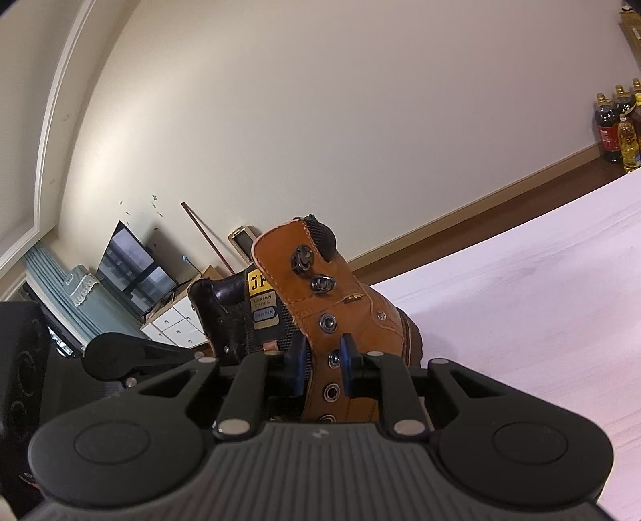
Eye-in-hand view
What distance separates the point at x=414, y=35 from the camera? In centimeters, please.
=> 104.3 cm.
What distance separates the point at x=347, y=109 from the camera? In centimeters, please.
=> 138.5 cm.
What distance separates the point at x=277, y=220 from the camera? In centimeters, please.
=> 192.4 cm.
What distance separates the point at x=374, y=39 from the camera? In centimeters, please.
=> 110.3 cm.
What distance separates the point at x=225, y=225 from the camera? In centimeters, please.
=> 201.8 cm.
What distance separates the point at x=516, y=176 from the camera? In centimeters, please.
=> 137.0 cm.
